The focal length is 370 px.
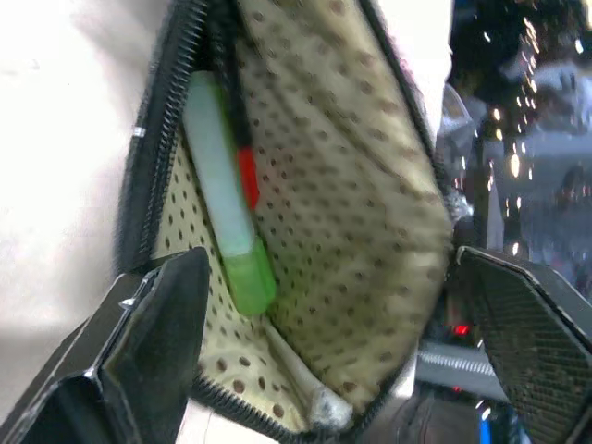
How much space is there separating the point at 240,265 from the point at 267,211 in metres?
0.029

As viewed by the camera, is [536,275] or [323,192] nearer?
[536,275]

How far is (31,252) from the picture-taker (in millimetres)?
120

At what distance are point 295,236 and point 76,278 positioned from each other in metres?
0.084

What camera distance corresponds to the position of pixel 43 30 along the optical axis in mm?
125

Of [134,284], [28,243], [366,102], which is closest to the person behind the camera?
[134,284]

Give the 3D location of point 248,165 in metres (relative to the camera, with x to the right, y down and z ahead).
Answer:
(-0.020, -0.026, 0.165)

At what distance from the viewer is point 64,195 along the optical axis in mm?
130

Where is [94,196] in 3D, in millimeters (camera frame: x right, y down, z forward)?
(-76, -10, 139)

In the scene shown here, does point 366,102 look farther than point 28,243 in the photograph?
No

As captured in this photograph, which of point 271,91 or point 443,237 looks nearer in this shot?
point 443,237

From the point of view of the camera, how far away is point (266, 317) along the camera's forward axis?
0.184 m

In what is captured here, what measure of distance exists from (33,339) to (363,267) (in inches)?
4.47

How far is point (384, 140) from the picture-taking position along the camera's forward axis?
0.317 ft

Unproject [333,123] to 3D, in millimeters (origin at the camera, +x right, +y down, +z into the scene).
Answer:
(12, -30, 111)

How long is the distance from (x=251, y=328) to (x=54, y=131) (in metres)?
0.114

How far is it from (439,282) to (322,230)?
0.165ft

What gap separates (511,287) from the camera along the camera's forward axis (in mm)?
76

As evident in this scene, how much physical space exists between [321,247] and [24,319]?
0.104 meters

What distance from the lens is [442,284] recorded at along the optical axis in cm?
9.8

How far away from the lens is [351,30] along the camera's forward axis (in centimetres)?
9.3

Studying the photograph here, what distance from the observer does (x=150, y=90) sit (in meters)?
0.092

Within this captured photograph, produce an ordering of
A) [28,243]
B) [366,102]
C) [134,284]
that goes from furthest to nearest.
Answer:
[28,243], [366,102], [134,284]
